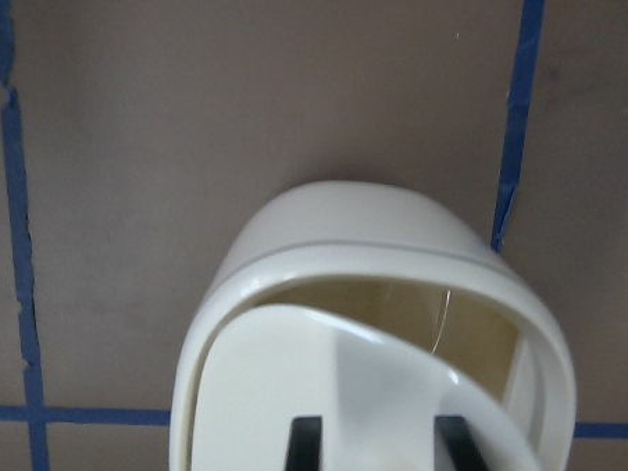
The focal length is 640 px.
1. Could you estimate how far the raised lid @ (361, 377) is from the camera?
172 millimetres.
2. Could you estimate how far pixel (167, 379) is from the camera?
349 millimetres.
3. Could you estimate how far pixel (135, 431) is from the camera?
359 millimetres.
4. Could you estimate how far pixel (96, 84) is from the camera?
302 millimetres.
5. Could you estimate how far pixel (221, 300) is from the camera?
187 millimetres.
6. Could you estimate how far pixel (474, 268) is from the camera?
192 millimetres.
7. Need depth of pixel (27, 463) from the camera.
366 millimetres.
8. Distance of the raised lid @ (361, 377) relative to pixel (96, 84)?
204 millimetres.
